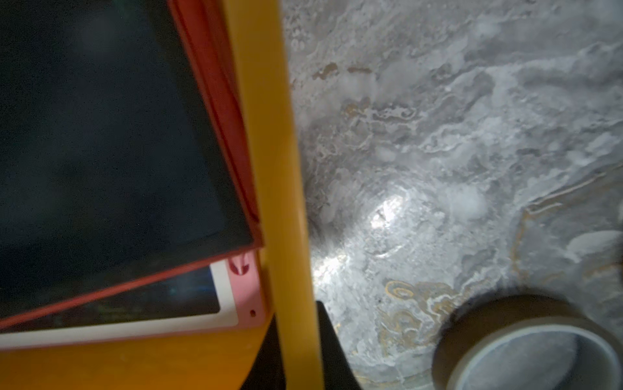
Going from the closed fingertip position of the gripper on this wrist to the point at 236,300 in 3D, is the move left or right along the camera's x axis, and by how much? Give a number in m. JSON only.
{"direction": "left", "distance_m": 0.039}

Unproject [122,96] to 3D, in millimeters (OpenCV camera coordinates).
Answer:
(-74, -36, 89)

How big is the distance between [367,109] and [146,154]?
101mm

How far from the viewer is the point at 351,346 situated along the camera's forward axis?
0.071 meters

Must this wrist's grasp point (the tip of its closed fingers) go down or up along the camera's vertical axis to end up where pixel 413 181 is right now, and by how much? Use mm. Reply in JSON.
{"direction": "up", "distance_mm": 56}

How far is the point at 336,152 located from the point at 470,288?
0.337 ft

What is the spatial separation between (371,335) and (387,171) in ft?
0.300

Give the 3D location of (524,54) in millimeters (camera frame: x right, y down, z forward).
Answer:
(96, -55, 94)

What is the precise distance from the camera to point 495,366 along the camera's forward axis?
131 mm

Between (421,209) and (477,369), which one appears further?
(477,369)

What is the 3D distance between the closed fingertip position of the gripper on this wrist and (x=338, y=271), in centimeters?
3.3

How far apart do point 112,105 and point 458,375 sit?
0.672 feet

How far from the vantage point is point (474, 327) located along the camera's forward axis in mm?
117

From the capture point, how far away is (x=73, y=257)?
11.0 cm

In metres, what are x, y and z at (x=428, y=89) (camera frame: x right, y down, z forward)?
(0.057, -0.043, 0.099)

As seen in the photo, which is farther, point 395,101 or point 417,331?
point 417,331

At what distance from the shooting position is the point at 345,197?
0.364ft

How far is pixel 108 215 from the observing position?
104 millimetres

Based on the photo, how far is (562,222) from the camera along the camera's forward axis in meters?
0.110

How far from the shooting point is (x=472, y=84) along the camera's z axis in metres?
0.098

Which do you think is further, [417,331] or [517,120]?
[417,331]

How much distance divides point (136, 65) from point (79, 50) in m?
0.020

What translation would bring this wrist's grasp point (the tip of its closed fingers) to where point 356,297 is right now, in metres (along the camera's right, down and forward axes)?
(0.029, 0.005, 0.029)

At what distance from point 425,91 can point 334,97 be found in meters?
0.041

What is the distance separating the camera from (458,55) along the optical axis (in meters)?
0.095
